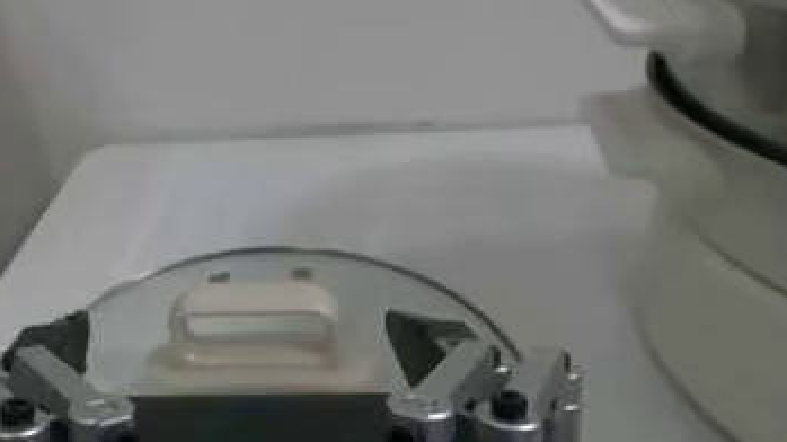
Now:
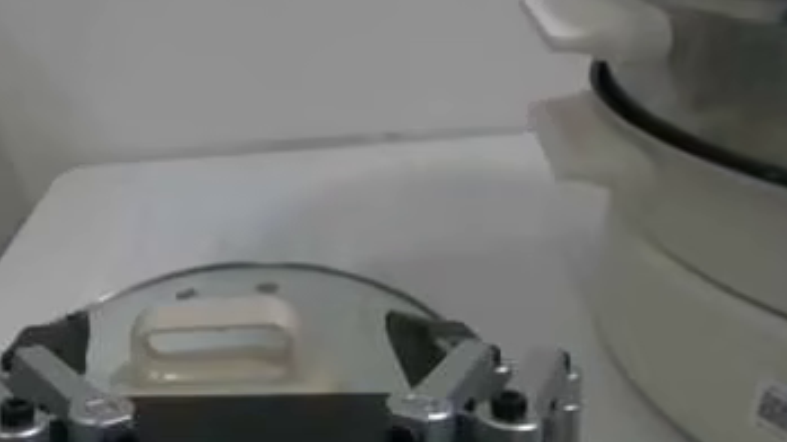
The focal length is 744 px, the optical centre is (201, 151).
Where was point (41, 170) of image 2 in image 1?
[69, 147]
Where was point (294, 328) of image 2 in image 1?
[333, 315]
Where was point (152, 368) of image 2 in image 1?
[189, 351]
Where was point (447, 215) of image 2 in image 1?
[482, 206]
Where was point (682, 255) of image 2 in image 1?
[739, 258]
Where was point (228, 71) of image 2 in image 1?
[261, 53]
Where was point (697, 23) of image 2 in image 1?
[771, 20]
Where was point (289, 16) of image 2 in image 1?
[326, 0]
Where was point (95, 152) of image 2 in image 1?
[124, 130]
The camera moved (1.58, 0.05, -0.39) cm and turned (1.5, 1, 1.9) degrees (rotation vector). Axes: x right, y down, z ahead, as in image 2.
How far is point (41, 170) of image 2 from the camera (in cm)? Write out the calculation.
Same point in image 1: (69, 147)
Lens distortion: small
Corrected for the turn = (69, 147) rotated by (-1.5, -1, -1.9) degrees = (56, 171)
Parallax in x = 56 - 41 = 15 px
Pixels from centre = 56 - 201 = -145 px
Depth = (focal length × move right - pixels from centre × move ahead) / parallax = (744 × 1.58 - (-145) × (-0.39)) / 15 = (1175.52 - 56.55) / 15 = 1118.97 / 15 = 74.6 cm
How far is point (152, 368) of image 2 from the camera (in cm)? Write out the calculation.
Same point in image 1: (189, 351)
Lens distortion: small
Corrected for the turn = (189, 351) rotated by (-1.5, -1, -1.9) degrees = (183, 373)
Parallax in x = 183 - 152 = 31 px
Pixels from centre = 183 - 201 = -18 px
Depth = (focal length × move right - pixels from centre × move ahead) / parallax = (744 × 1.58 - (-18) × (-0.39)) / 31 = (1175.52 - 7.02) / 31 = 1168.5 / 31 = 37.7 cm
